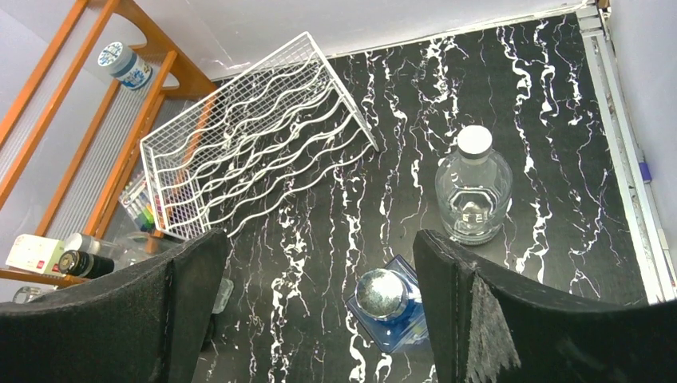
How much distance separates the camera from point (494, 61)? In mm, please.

634 mm

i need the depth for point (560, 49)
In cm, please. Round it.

60 cm

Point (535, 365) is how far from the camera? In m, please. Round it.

0.06 m

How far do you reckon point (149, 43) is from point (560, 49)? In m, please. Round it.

0.77 m

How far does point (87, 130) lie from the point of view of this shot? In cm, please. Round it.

67 cm

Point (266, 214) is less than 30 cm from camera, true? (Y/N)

N

